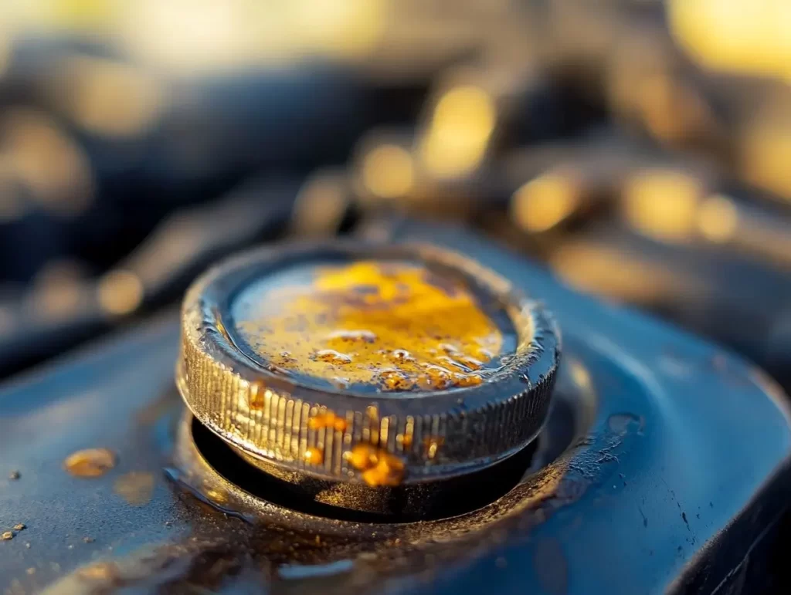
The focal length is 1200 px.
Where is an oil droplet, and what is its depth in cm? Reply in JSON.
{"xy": [376, 464], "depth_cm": 15.1}
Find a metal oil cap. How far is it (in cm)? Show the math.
Pixel: (366, 362)
Opposite edges: (183, 349), (553, 377)
Size in pixels = sqrt((553 - 183)^2 + (377 - 349)^2) = 371 px
True size: about 5.0 cm
Distance = focal length * true size / size in pixels = 1200 * 5.0 / 371 = 16.2 cm
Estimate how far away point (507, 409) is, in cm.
15.4
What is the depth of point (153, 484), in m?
0.167
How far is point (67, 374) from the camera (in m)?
0.199
